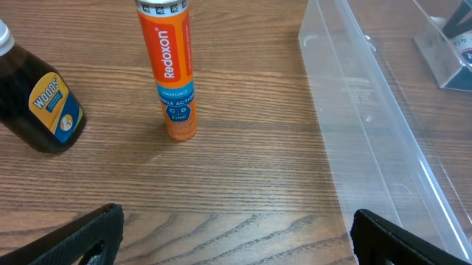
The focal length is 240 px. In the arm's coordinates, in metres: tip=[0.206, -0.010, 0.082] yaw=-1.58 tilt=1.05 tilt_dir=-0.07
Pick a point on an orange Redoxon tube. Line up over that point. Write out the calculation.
Orange Redoxon tube: pixel (163, 14)
Where the gripper would land: (222, 250)
Gap right in the image ≈ -0.040 m
Gap up in the image ≈ 0.092 m
Image right, in the arm's axes = (cos(yaw), sin(yaw)) = (cos(-1.58), sin(-1.58)) = (-0.009, -1.000)
Image up, in the arm's axes = (-sin(yaw), cos(yaw)) = (1.000, -0.009)
Move = gap right · image right + gap up · image up = -0.040 · (-0.009, -1.000) + 0.092 · (1.000, -0.009) = (0.092, 0.039) m
Goal = tip + move = (0.206, -0.010) + (0.092, 0.039) = (0.298, 0.029) m
Distance to move = √(0.092² + 0.039²) = 0.100 m
Lined up to begin with (within 0.02 m)? 0.100 ≥ 0.02, so no
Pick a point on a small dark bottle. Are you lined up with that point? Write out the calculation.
Small dark bottle: pixel (41, 111)
Where the gripper would land: (222, 250)
Gap right in the image ≈ -0.135 m
Gap up in the image ≈ 0.081 m
Image right, in the arm's axes = (cos(yaw), sin(yaw)) = (cos(-1.58), sin(-1.58)) = (-0.009, -1.000)
Image up, in the arm's axes = (-sin(yaw), cos(yaw)) = (1.000, -0.009)
Move = gap right · image right + gap up · image up = -0.135 · (-0.009, -1.000) + 0.081 · (1.000, -0.009) = (0.082, 0.134) m
Goal = tip + move = (0.206, -0.010) + (0.082, 0.134) = (0.288, 0.124) m
Distance to move = √(0.082² + 0.134²) = 0.157 m
Lined up (within 0.02 m)? 0.157 ≥ 0.02, so no
